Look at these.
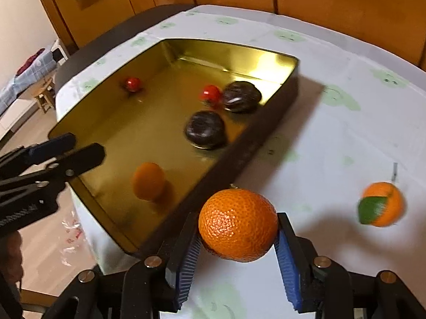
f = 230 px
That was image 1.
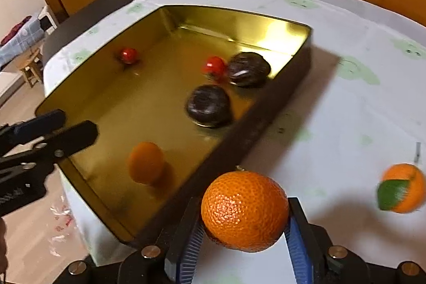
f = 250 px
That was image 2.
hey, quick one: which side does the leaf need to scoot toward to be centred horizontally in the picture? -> left
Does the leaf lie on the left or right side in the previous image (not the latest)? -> right
